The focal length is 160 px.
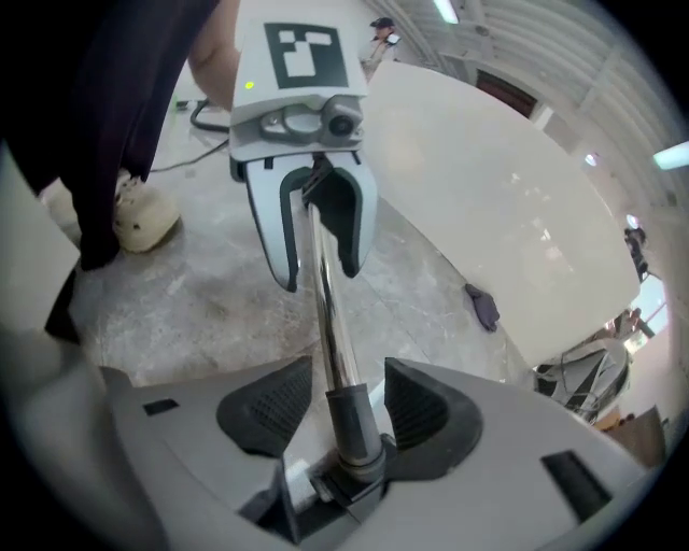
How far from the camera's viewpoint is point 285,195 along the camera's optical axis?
103 millimetres

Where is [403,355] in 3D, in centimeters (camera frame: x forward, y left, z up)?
(23.6, -8.9, -12.5)

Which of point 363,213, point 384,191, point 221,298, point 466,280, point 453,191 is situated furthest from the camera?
point 384,191

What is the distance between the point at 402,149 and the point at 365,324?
0.682 m

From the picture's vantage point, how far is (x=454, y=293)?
434mm

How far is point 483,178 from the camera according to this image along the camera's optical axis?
0.386m

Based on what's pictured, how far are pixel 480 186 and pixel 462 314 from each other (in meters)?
0.420

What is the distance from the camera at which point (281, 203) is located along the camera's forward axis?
0.335ft

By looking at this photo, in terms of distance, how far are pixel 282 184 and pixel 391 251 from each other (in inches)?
13.89

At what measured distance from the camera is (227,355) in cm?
14.5

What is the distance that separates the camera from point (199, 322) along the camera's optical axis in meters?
0.149

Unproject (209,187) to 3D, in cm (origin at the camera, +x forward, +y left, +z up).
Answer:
(28.1, 31.8, 20.7)

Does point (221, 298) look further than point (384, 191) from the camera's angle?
No

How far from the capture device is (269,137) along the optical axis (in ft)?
0.272

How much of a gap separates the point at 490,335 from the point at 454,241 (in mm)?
345

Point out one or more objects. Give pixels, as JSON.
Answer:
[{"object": "dark collar", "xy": [351, 415]}]

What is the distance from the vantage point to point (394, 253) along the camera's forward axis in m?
0.415

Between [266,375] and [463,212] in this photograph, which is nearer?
[266,375]
